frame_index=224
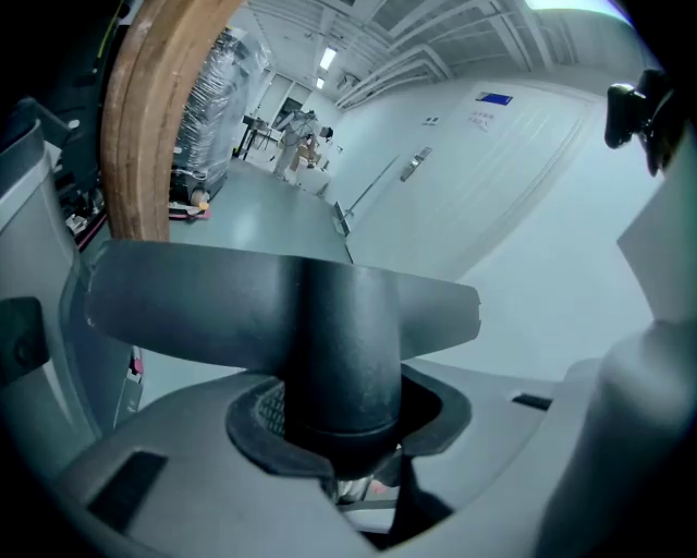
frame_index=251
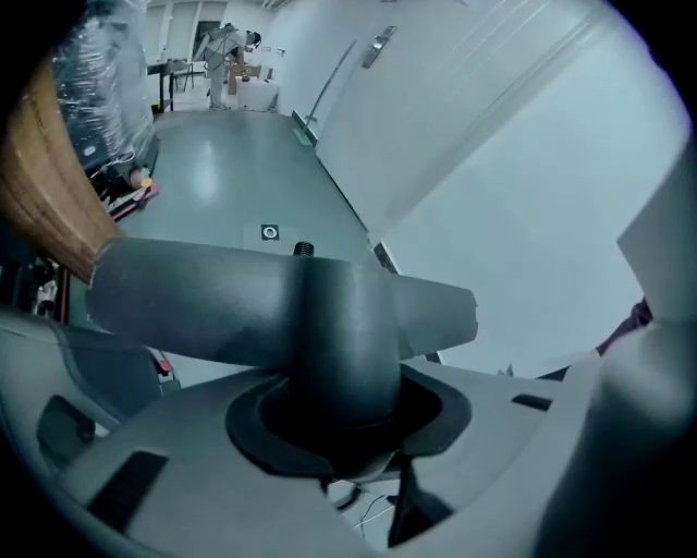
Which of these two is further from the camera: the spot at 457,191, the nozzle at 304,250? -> Farther: the spot at 457,191
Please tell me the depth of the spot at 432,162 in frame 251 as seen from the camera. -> The camera is 62.4 centimetres from the spot at 432,162 in frame 251.
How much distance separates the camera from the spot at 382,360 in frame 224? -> Approximately 7.3 centimetres.
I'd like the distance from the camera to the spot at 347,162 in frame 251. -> Approximately 102.4 centimetres.
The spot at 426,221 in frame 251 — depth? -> 75.0 centimetres, roughly.
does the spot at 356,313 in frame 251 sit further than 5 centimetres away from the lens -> yep
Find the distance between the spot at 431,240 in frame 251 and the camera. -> The depth is 75.6 centimetres.
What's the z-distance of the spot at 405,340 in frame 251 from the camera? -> Maybe 10.0 centimetres.
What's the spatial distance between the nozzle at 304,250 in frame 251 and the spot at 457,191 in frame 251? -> approx 69.0 centimetres
